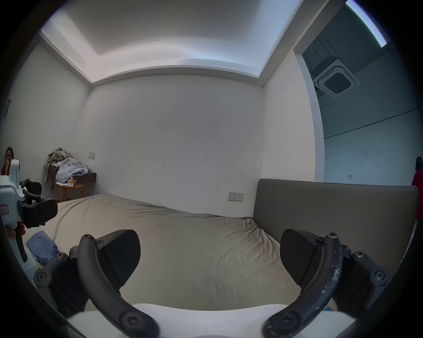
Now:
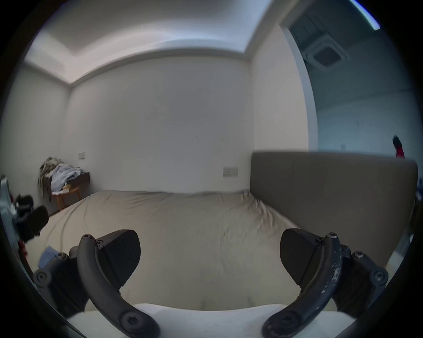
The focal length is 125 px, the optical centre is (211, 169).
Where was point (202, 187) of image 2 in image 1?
[206, 208]
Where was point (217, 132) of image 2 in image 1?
[227, 157]
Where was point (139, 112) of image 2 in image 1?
[154, 127]
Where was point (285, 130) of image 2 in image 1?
[293, 161]
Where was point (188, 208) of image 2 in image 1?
[189, 227]
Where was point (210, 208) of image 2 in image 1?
[211, 231]
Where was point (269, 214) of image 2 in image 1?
[269, 243]
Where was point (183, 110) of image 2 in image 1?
[197, 131]
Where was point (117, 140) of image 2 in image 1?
[130, 149]
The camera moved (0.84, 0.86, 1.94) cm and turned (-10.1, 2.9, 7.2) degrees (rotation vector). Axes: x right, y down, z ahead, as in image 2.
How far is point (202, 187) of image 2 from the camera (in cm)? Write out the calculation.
In image 1: (206, 208)
Lens distortion: small
With the camera's turn undone = (206, 208) rotated by (10.1, -2.9, -7.2) degrees = (203, 186)
Parallax in x = 203 - 202 = 1 px, too small to triangulate
Depth ≈ 141.8 cm
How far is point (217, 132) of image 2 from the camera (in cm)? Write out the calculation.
In image 1: (227, 157)
Lens distortion: small
With the camera's turn undone = (227, 157) rotated by (10.1, -2.9, -7.2) degrees = (218, 133)
Parallax in x = 218 - 217 = 1 px, too small to triangulate
Depth ≈ 136.2 cm
